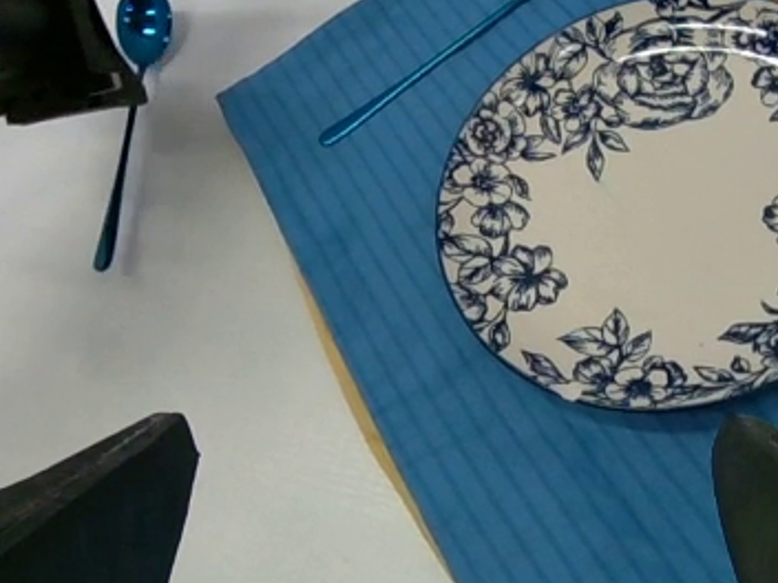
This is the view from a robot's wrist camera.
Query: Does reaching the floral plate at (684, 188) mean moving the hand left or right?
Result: right
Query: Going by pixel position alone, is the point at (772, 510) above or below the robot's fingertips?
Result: below
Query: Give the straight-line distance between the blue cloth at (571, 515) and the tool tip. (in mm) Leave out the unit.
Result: 235
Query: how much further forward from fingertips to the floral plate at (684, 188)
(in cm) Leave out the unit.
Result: 22.8
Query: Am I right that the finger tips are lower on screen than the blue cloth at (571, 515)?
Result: no
